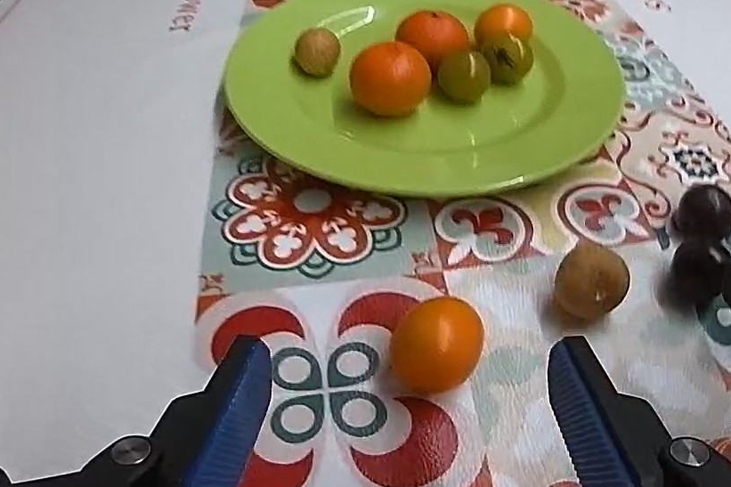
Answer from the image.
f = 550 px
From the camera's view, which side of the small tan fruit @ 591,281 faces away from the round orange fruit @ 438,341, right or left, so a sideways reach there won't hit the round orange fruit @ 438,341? Right.
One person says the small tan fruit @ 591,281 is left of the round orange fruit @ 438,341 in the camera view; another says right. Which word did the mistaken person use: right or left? Left.
